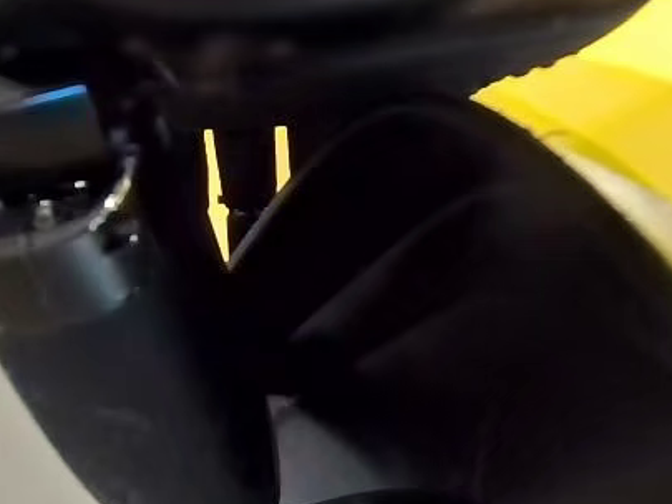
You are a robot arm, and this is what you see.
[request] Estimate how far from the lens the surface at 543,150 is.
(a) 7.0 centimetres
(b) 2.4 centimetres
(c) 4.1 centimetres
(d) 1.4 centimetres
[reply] a
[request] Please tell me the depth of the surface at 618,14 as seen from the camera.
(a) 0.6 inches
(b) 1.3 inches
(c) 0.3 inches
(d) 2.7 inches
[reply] d
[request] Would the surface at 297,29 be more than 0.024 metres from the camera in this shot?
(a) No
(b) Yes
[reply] b
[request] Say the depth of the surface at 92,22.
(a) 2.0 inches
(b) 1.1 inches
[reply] a
